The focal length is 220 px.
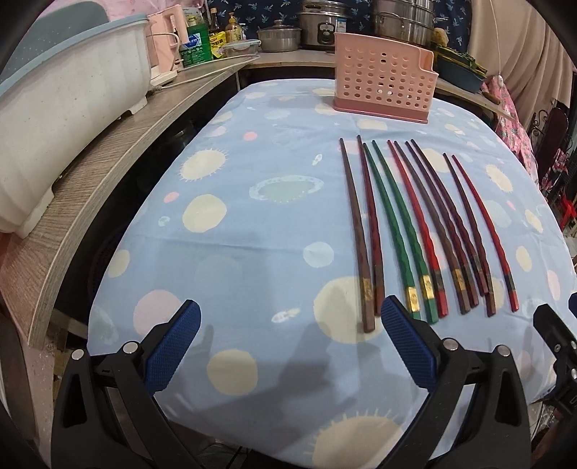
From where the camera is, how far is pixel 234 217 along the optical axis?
0.204 metres

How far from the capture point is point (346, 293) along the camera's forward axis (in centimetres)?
15.5

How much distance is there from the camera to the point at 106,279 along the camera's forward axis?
0.167 meters

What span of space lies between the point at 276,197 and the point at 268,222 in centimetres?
3.1

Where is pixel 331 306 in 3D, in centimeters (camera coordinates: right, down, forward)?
(3.0, 5.2, 15.0)

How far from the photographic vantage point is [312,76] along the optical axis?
57.2cm

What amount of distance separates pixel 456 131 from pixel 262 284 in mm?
449

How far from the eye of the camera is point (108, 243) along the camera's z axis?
42.0 cm

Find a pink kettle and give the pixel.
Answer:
[163, 47]

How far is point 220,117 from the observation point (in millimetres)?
348

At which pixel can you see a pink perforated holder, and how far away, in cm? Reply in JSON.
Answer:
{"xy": [384, 88], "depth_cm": 28.8}

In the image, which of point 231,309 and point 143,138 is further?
point 143,138

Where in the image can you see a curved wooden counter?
[89,187]

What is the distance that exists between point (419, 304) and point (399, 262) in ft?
0.129

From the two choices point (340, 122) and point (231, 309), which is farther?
point (340, 122)

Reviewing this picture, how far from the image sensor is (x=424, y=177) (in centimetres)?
22.7

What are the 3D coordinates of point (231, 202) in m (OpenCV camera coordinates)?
(-0.058, -0.032, 0.216)

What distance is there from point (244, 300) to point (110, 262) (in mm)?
162

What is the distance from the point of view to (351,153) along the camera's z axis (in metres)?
0.256

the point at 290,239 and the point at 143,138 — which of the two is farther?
the point at 143,138

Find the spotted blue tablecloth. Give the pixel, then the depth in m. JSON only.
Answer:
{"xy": [252, 224], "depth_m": 0.198}

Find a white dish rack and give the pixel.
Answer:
[65, 119]
